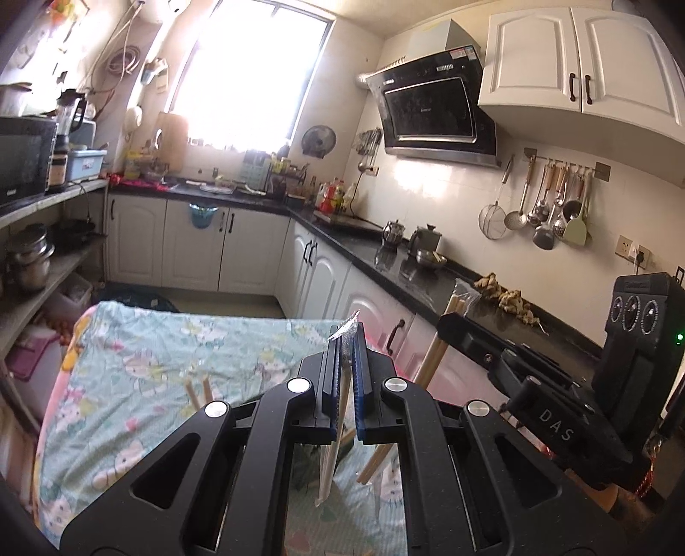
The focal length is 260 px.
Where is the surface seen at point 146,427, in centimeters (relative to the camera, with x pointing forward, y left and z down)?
(27.3, 30.6, 24.3)

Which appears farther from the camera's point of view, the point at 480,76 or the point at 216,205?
the point at 216,205

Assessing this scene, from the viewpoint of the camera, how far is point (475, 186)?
44.67 inches

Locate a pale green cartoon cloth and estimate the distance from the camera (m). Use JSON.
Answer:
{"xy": [141, 364], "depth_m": 0.383}

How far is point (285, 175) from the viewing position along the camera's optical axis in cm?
199.7

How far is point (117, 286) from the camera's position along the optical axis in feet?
4.156

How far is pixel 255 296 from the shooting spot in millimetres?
1821

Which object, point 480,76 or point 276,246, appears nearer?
point 480,76

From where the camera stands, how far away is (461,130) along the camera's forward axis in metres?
1.050

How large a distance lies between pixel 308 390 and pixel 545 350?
2.604ft

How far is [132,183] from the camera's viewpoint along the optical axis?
1129 millimetres

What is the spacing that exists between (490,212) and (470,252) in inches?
8.77

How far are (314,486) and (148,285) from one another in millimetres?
1674

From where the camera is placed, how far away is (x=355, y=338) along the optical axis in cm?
10.9

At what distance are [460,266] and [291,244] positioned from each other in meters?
1.002

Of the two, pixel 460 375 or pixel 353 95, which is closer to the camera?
pixel 460 375

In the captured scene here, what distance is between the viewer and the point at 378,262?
36.94 inches

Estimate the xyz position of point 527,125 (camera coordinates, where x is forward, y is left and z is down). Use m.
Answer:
(0.741, -0.744, -0.591)
